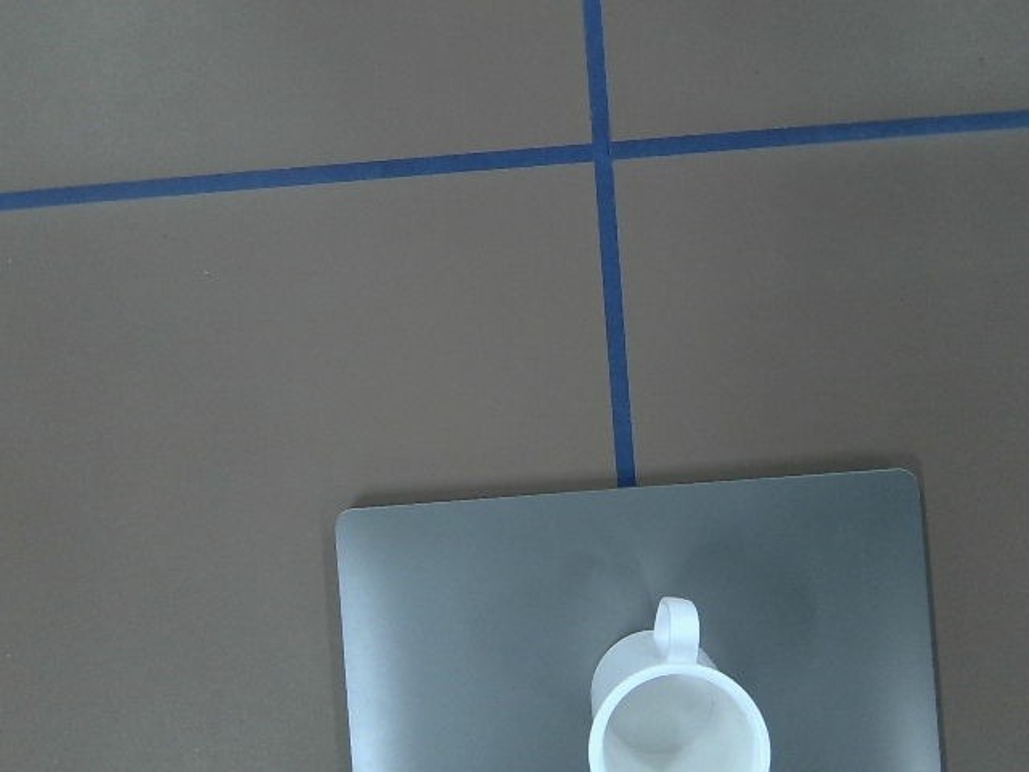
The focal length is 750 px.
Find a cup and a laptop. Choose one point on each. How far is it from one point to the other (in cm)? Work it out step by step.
Cup: at (677, 732), depth ≈ 38.4 cm
Laptop: at (481, 629), depth ≈ 39.6 cm
Difference across the image ≈ 11.3 cm
Depth difference = 39.6 − 38.4 = 1.2 cm
Total distance = √(difference across the image² + depth difference²) = √(11.3² + 1.2²) = 11.4 cm
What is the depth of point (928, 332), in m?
0.397
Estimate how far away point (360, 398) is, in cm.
41.0
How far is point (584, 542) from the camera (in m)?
0.395
